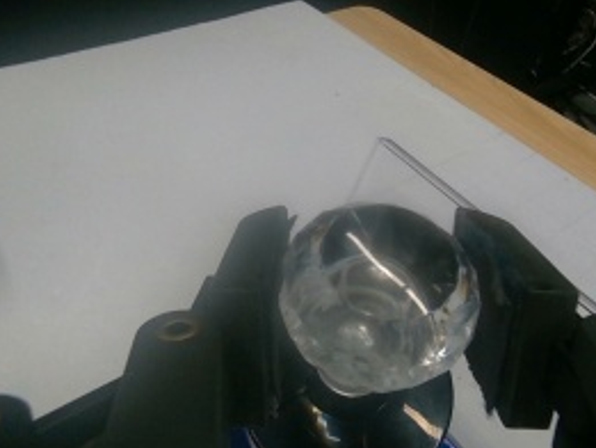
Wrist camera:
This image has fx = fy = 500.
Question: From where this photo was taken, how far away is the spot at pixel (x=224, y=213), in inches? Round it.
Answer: Its depth is about 12 in.

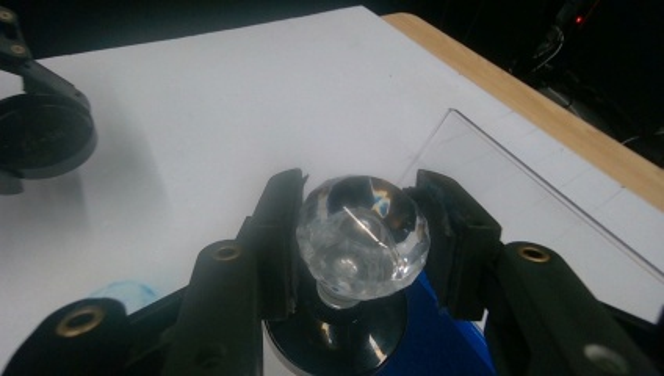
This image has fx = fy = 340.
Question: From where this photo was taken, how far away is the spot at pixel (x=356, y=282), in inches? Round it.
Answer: Its depth is about 3 in.

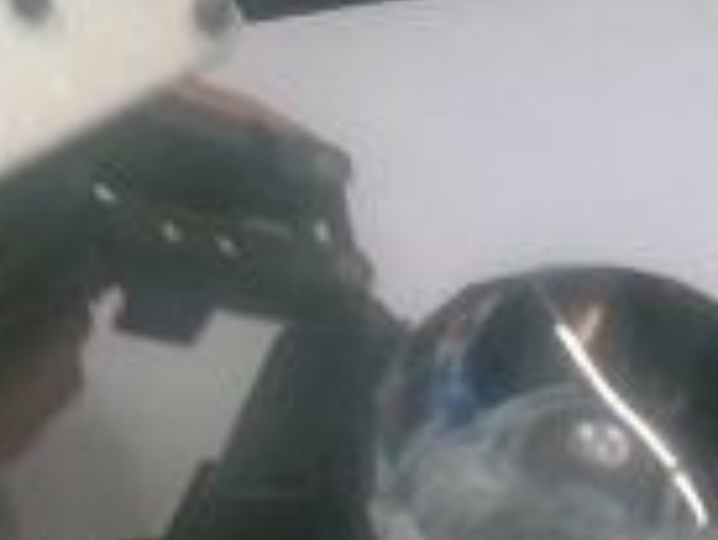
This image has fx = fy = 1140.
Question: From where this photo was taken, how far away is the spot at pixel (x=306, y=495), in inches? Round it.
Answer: Its depth is about 3 in.

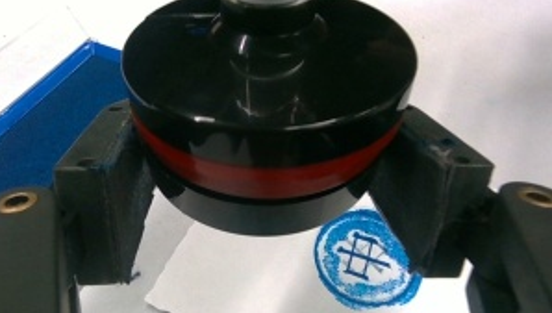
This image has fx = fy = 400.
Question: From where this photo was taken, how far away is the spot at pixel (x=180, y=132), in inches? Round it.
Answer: Its depth is about 2 in.

